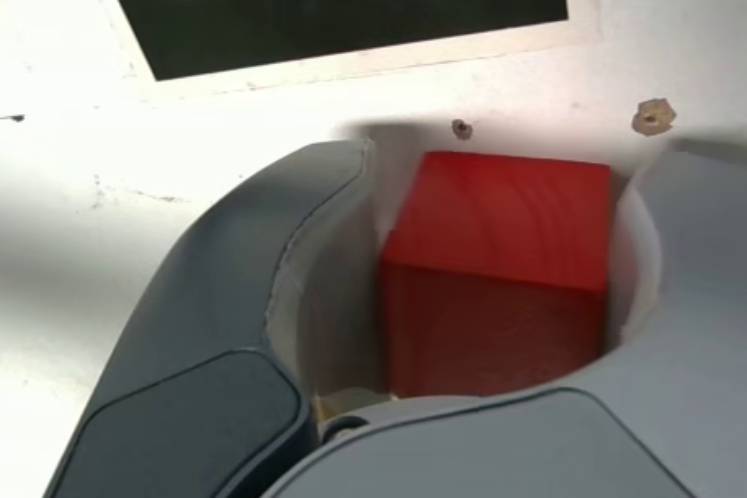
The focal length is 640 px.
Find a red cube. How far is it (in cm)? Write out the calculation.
Position in the image: (492, 273)
Opposite edges: (379, 271), (604, 283)
Span in the image = √((604 - 379)² + (283 - 271)²) = 225 px
Actual span ≈ 3.9 cm
Depth = focal length · actual span / span in the image = 640 · 3.9 / 225 = 11.1 cm
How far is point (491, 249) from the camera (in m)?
0.115
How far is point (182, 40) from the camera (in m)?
0.148
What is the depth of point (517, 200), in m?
0.125
